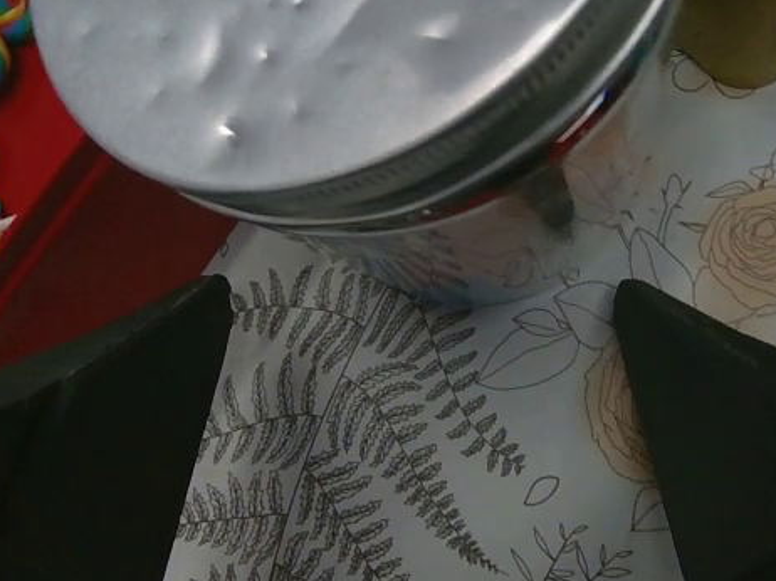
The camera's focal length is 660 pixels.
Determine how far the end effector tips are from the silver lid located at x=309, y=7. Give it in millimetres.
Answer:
~91 mm
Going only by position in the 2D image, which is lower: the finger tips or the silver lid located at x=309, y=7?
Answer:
the finger tips
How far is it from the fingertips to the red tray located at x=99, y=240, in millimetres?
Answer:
~72 mm
